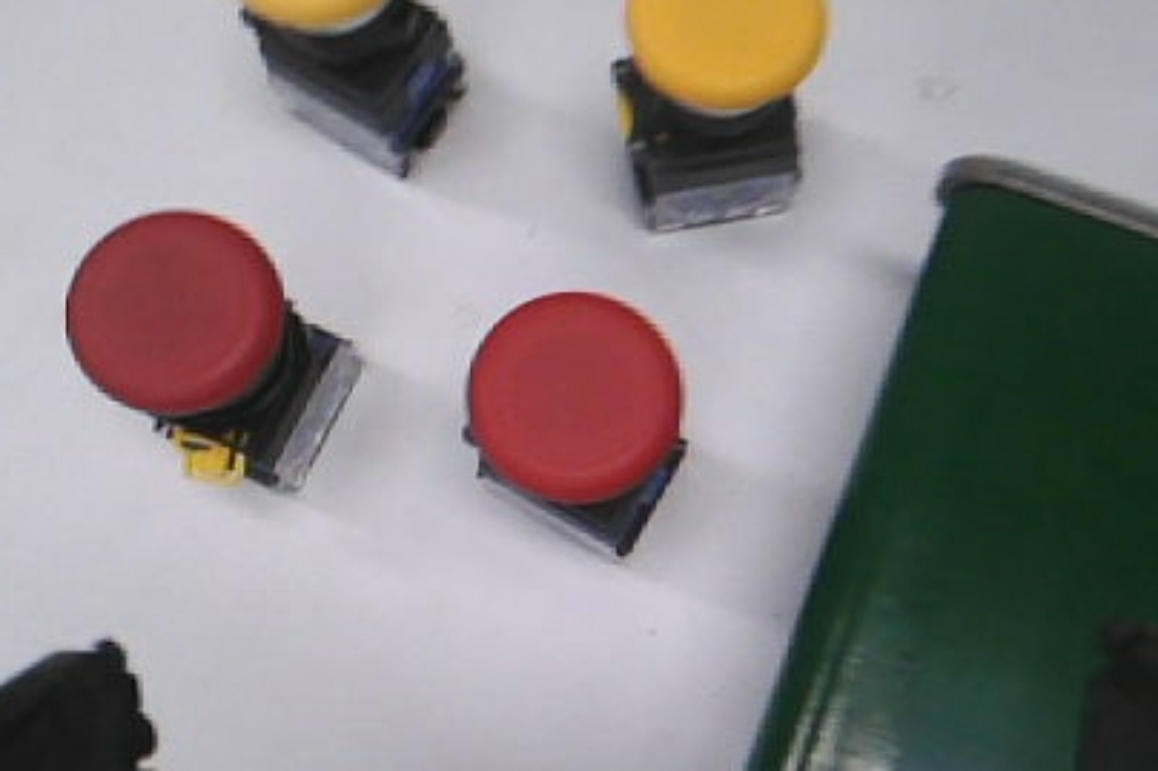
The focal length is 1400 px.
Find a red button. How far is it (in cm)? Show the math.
Location: (574, 376)
Edge pixels: (468, 398), (680, 398)
Size in the image = 680 - 468 = 212 px
Physical size ≈ 3.7 cm
Distance from the camera = focal length · physical size / size in the image = 1400 · 3.7 / 212 = 24.4 cm
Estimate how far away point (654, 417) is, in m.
0.244
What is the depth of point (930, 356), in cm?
25.5
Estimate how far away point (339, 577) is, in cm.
31.1
